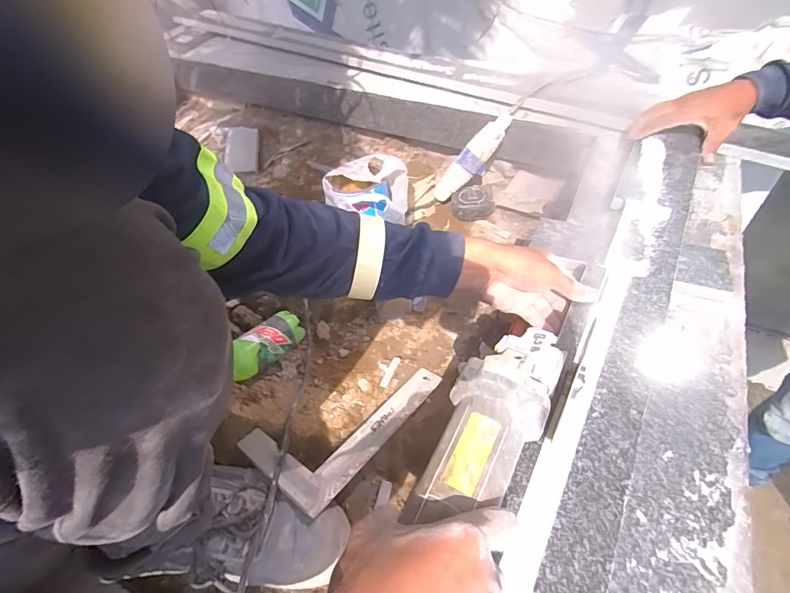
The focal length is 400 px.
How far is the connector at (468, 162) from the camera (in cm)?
79.6
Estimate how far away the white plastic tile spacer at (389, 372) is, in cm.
61.4
